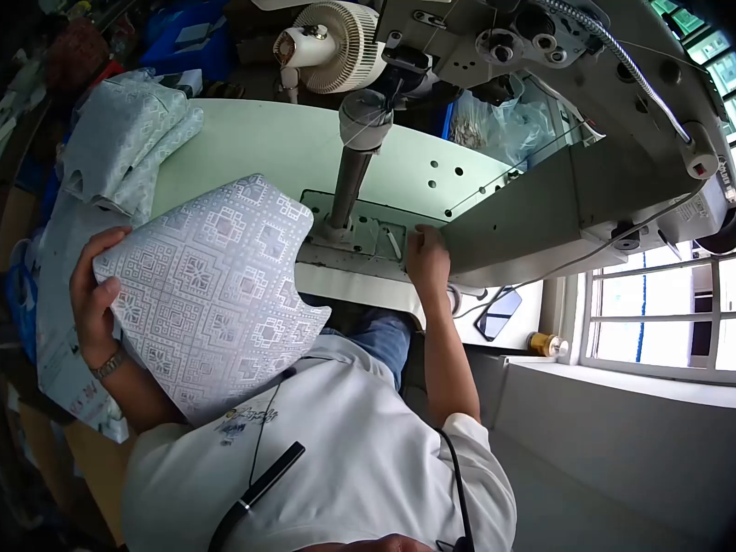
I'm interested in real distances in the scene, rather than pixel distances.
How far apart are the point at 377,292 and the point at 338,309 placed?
0.639m

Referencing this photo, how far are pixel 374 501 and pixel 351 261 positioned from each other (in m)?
0.538

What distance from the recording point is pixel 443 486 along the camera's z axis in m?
0.218

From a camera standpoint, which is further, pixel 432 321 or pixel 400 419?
pixel 432 321

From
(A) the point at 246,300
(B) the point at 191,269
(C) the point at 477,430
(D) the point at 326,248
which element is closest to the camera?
(B) the point at 191,269

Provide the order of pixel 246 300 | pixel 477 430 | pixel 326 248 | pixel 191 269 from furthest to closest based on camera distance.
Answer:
1. pixel 326 248
2. pixel 477 430
3. pixel 246 300
4. pixel 191 269

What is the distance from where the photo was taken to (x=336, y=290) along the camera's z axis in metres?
0.664

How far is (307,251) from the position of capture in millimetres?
650

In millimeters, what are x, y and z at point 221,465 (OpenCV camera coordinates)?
(-133, 171, 190)

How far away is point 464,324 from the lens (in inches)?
27.79

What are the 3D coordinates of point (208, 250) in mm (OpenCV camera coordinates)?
(-169, -28, 266)

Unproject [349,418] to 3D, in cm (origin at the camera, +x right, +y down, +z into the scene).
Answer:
(-2.0, 16.2, 29.4)

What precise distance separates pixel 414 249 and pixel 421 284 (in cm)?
7.1

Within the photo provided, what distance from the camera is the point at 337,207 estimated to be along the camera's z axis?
49.4 centimetres

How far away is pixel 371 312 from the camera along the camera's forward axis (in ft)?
2.438

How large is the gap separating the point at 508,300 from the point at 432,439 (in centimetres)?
56.7

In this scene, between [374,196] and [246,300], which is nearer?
[246,300]

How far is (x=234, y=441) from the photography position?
225 mm

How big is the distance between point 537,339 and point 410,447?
0.621 m

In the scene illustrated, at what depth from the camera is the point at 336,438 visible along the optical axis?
25.4 cm

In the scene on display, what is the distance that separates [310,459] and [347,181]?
0.358m

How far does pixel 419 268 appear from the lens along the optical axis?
0.498m

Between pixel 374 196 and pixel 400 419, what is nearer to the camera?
pixel 400 419
